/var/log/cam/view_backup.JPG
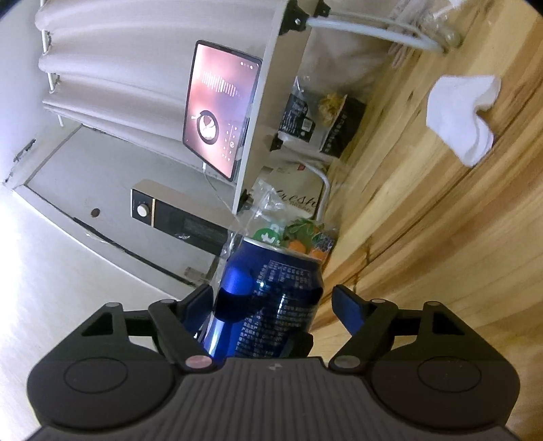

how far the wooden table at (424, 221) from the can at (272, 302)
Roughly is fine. 15 cm
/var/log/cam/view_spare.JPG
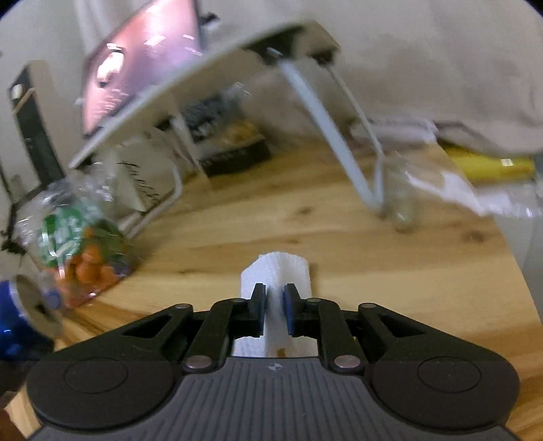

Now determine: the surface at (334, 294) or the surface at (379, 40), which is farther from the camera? the surface at (379, 40)
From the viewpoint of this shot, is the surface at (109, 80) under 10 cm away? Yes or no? no
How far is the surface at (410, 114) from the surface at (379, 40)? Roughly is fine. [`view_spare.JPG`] 17 cm
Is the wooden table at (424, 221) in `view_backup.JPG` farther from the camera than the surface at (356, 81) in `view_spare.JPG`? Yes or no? no
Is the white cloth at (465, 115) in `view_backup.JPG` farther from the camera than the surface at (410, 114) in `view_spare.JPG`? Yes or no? no
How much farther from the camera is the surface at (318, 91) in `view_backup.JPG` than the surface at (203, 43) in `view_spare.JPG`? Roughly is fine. 42 cm
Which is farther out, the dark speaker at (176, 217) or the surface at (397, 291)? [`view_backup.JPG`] the dark speaker at (176, 217)
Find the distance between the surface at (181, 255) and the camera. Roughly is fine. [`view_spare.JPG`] 34 cm
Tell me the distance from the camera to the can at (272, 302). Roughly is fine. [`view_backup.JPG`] 12 cm
